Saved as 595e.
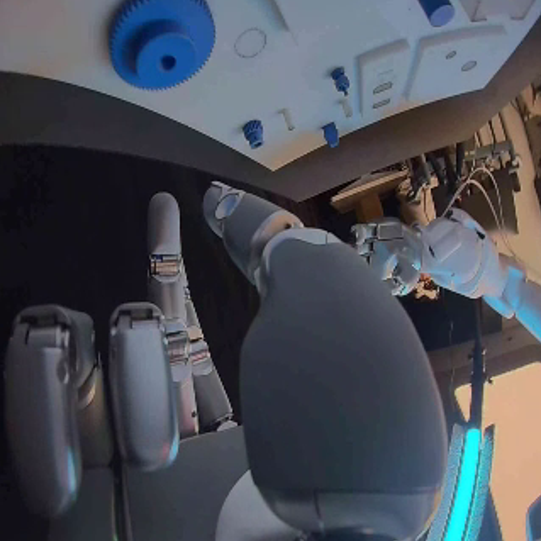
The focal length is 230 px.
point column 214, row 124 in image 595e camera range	0.22m
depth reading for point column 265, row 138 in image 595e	0.29m
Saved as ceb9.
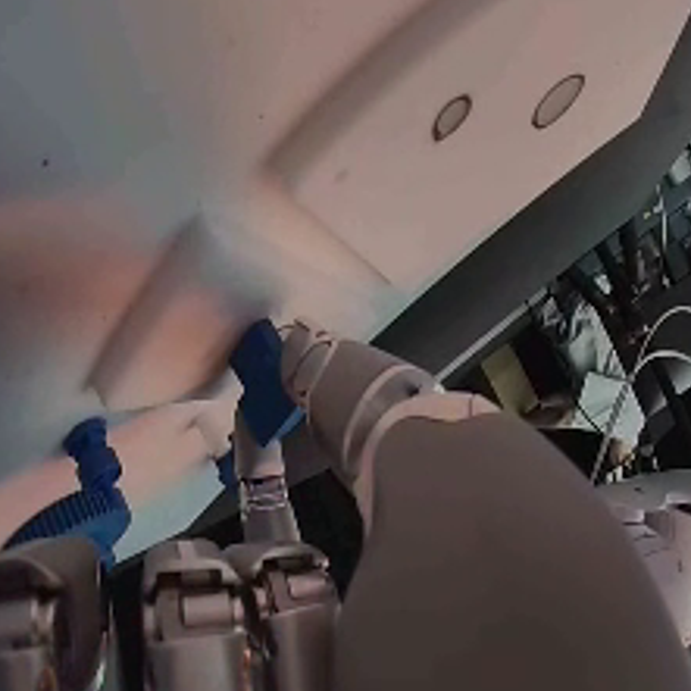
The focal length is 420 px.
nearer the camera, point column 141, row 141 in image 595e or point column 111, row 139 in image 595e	Point column 111, row 139 in image 595e
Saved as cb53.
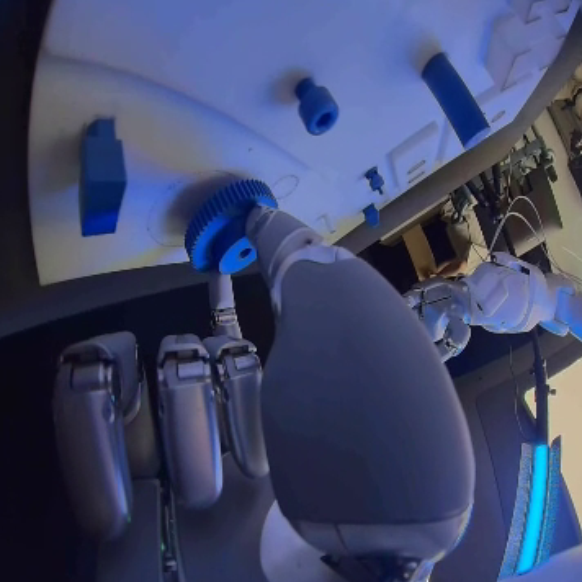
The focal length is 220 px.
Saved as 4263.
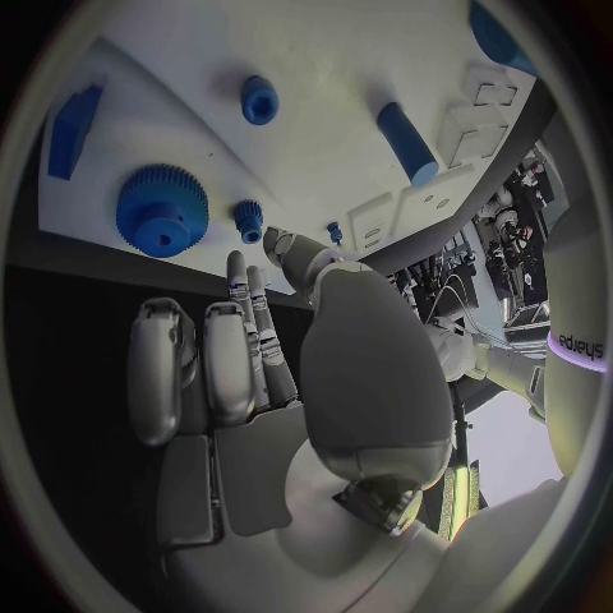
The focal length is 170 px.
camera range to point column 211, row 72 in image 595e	0.15m
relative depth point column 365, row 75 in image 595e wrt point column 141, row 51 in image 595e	0.11m
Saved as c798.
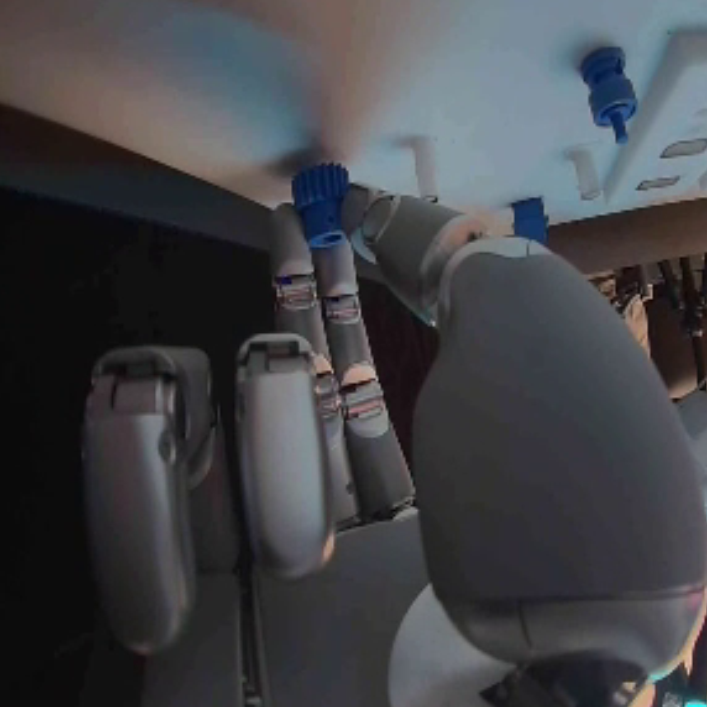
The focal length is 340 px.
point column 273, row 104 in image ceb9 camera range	0.08m
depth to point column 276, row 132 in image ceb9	0.09m
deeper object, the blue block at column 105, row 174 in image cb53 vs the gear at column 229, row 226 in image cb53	The gear
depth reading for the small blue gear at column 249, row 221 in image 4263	0.11m
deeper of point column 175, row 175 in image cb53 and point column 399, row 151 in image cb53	Point column 399, row 151 in image cb53
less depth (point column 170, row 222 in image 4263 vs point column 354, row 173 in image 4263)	Point column 170, row 222 in image 4263
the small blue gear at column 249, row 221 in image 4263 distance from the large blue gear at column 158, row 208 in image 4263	0.06m
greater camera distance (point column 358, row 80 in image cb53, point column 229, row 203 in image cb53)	Point column 229, row 203 in image cb53
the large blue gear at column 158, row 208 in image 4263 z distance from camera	0.07m
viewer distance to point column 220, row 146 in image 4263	0.07m
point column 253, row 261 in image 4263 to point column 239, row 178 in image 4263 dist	0.11m
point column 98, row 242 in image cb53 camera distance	0.09m
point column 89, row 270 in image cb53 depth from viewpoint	0.10m
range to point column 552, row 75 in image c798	0.07m
